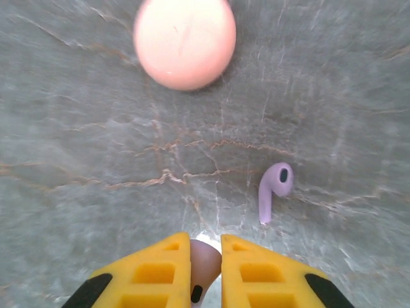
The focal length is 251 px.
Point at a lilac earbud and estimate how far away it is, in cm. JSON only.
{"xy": [205, 262], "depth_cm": 8.5}
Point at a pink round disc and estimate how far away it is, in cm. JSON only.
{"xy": [185, 42], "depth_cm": 11.2}
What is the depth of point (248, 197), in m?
0.13
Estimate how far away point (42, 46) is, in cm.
15.5
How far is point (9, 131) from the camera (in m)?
0.17
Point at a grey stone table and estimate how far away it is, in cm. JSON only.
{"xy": [77, 115], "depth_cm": 15.3}
